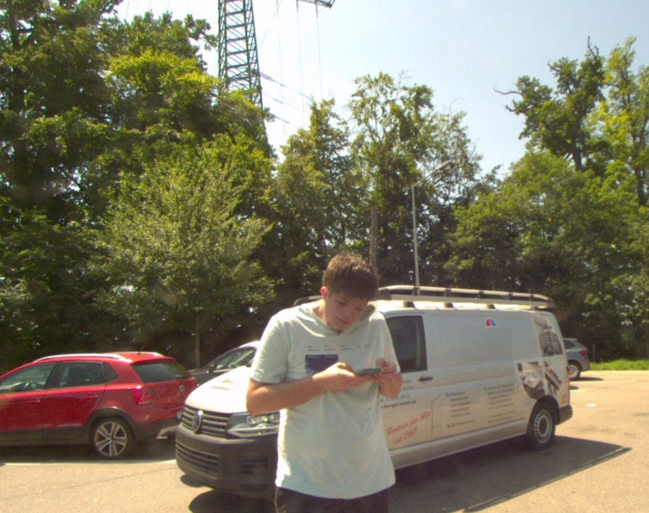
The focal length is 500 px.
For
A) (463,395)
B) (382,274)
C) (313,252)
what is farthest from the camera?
(382,274)

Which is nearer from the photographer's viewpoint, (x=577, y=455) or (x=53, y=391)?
(x=577, y=455)

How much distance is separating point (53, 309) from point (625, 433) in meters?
21.1

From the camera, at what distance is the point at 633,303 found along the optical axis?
2563 centimetres

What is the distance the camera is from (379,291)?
84.5 ft

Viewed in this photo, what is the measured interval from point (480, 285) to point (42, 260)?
67.2 feet

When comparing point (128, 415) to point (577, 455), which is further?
point (128, 415)

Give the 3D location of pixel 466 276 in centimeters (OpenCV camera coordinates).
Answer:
(765, 96, 2555)

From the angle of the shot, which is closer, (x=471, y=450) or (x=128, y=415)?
(x=471, y=450)

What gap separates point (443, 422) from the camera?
487 centimetres

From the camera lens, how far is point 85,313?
22209 mm

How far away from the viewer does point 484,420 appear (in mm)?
5255

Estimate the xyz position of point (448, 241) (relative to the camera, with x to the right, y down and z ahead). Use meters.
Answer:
(6.93, -0.83, 26.95)

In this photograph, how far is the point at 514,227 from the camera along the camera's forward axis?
95.5ft

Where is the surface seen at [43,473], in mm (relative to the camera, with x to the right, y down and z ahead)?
(-3763, 3022, 7354)

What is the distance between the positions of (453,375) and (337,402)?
3644mm

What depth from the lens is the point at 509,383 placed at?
564 cm

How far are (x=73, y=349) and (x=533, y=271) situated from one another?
913 inches

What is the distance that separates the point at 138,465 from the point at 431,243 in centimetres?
2414

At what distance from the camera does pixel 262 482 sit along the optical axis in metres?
1.84

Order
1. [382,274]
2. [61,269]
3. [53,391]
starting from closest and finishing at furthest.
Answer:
1. [53,391]
2. [61,269]
3. [382,274]

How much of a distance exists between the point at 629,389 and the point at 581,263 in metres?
14.2

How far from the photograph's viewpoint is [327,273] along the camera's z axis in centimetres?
2466
